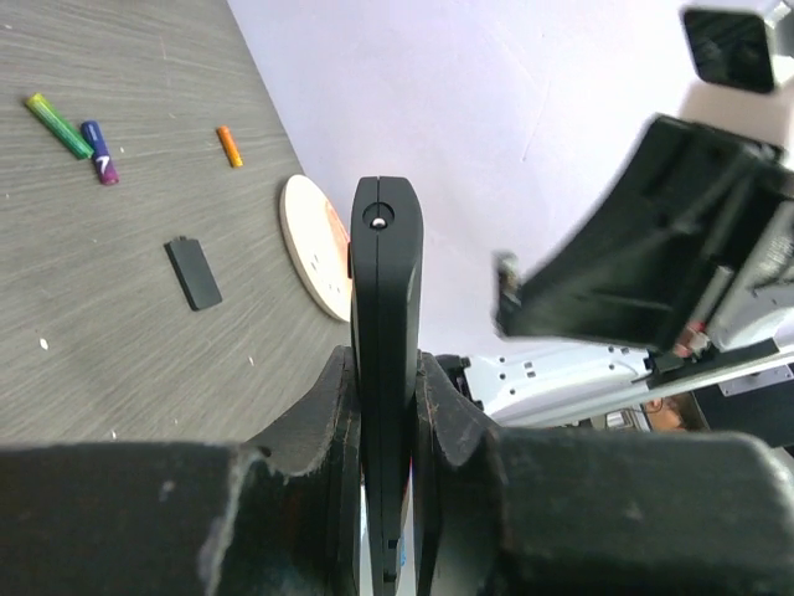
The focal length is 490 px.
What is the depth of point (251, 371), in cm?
42.0
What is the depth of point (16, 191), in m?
0.265
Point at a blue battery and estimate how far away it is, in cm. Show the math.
Pixel: (92, 133)
Edges: (87, 121), (111, 184)
Apparent size = sqrt((111 - 87)^2 + (184 - 121)^2) = 67 px
True size ≈ 4.5 cm
Depth = focal length * true size / apparent size = 490 * 4.5 / 67 = 32.9 cm
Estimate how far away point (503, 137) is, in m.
0.714
